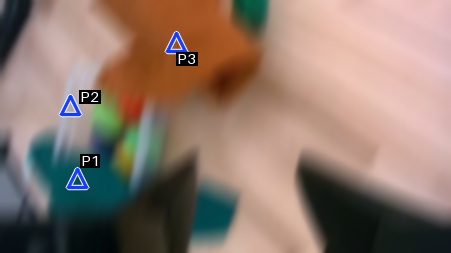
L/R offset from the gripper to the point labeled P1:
left 21.4 cm
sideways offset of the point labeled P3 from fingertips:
left 4.3 cm
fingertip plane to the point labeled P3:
6.7 cm
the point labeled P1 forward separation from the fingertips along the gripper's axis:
17.1 cm
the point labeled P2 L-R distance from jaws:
left 25.6 cm
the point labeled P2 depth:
35.7 cm
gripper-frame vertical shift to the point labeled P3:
up 5.7 cm
